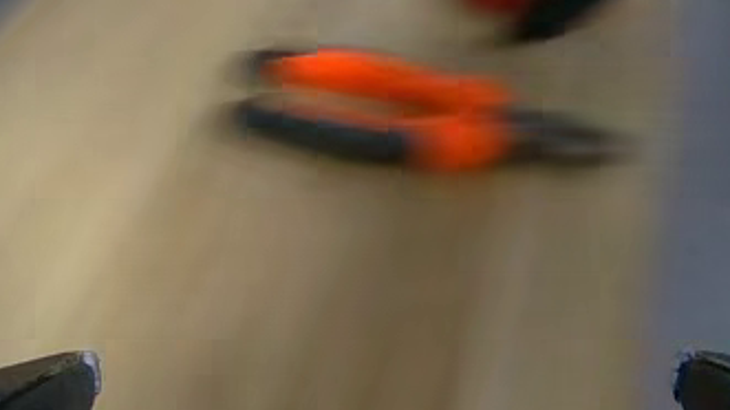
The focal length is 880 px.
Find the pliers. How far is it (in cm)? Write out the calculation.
Pixel: (442, 122)
Edge pixels: (268, 90), (627, 150)
Apparent span = sqrt((627 - 268)^2 + (150 - 90)^2) = 364 px
True span: about 13.7 cm
Distance from the camera = focal length * true span / apparent span = 880 * 13.7 / 364 = 33.1 cm
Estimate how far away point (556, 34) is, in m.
0.365
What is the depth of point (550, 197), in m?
0.306
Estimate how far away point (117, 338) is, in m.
0.262
